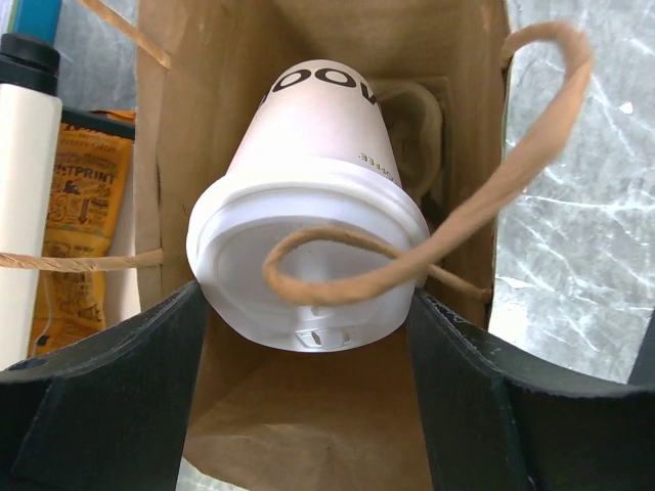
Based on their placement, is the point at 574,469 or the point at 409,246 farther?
the point at 409,246

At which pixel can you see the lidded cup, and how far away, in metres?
(307, 205), 0.118 metres

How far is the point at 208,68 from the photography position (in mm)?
173

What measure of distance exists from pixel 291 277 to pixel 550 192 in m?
0.313

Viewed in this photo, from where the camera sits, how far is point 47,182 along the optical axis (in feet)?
0.713

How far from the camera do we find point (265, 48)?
8.64 inches

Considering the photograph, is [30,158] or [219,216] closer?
[219,216]

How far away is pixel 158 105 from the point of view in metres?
0.146

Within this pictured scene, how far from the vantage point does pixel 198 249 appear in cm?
13.3

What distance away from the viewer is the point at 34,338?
1.283 feet

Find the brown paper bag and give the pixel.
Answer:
(338, 31)

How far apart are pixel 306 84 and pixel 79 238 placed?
1.019 feet

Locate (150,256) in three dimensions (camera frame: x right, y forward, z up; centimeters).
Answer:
(-6.6, 15.0, -0.3)

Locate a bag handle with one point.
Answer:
(500, 189)

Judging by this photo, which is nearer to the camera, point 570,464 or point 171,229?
point 570,464

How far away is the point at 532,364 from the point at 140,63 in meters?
0.151

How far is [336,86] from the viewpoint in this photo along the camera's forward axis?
6.80 inches

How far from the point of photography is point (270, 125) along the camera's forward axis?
153mm

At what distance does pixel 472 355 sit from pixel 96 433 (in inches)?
2.99

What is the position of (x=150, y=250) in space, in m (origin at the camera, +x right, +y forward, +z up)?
(-0.066, 0.150, -0.001)
